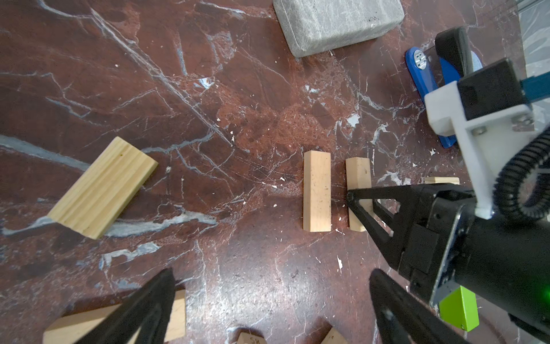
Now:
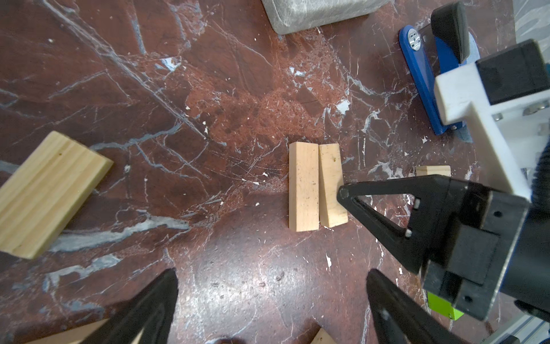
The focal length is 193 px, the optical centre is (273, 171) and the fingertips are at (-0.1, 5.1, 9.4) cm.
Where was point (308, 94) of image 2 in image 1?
[321, 108]
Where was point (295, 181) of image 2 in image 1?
[309, 186]
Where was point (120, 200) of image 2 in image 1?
[161, 196]
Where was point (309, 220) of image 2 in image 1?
[321, 221]
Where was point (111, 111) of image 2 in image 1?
[157, 122]
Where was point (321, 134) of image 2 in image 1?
[333, 144]
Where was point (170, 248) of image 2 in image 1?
[200, 240]
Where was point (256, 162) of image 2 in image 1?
[275, 167]
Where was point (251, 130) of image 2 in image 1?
[271, 139]
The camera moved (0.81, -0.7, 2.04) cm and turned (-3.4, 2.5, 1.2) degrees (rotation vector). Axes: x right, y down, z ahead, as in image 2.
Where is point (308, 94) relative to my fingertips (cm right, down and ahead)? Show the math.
Match in image 1: (321, 108)
Lens distortion: small
Without the rotation = (321, 108) rotated by (3.4, -2.5, -1.2) degrees = (312, 95)
Parallax in x = 312 - 308 = 4 px, too small to triangulate
Estimated depth ~ 20.0 cm
Right of the camera ~ 3.6 cm
Down from the camera ~ -7.5 cm
From the fingertips = (right, down, depth) - fingertips = (3.6, -7.5, 20.0) - (-0.1, 5.1, 9.4) = (3.7, -12.6, 10.6) cm
Between the fingers? no
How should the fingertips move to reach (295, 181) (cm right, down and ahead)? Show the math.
Match in image 1: (309, 186)
Lens distortion: small
Without the rotation = (309, 186) rotated by (3.4, -2.5, -1.2) degrees = (300, 174)
Parallax in y = 174 - 181 = -7 px, too small to triangulate
Estimated depth ~ 17.2 cm
Right of the camera = (x - centre x) * depth / focal length = (295 - 273) * 17.2 / 193 = 2.0 cm
Down from the camera = (y - centre y) * depth / focal length = (181 - 171) * 17.2 / 193 = 0.9 cm
From the fingertips = (right, down, depth) - fingertips = (2.0, 0.9, 17.2) - (-0.1, 5.1, 9.4) = (2.1, -4.2, 7.8) cm
Between the fingers? no
